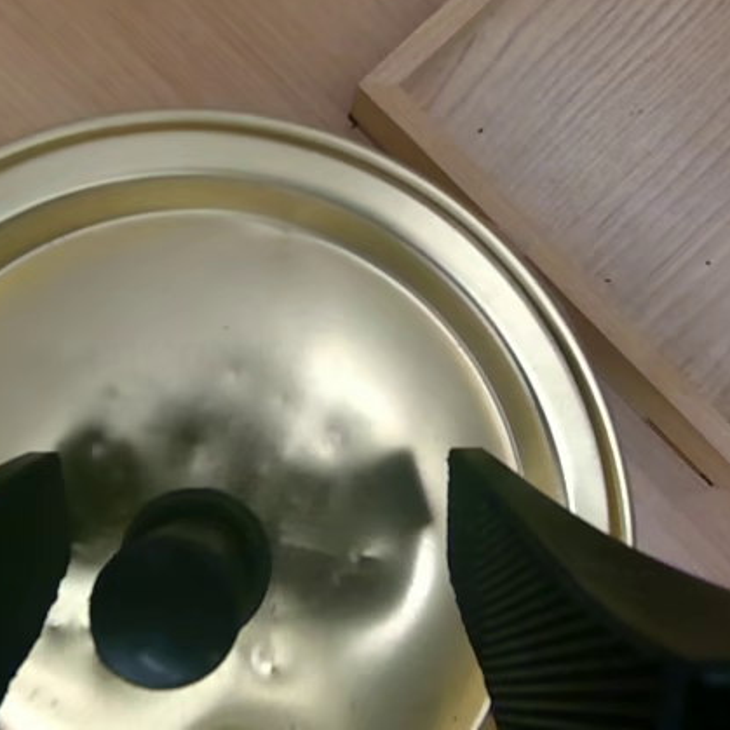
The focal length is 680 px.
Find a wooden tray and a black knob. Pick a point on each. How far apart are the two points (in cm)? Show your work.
Wooden tray: pixel (642, 89), depth ≈ 20.4 cm
Black knob: pixel (173, 598), depth ≈ 10.1 cm
Gap across the image ≈ 16.1 cm
Depth gap = 20.4 - 10.1 = 10.3 cm
Straight-line distance = sqrt(gap across the image^2 + depth gap^2) = sqrt(16.1^2 + 10.3^2) = 19.1 cm
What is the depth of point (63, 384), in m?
0.139
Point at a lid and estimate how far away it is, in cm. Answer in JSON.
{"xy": [236, 304], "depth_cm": 13.9}
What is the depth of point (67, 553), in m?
0.134
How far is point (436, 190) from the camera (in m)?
0.134
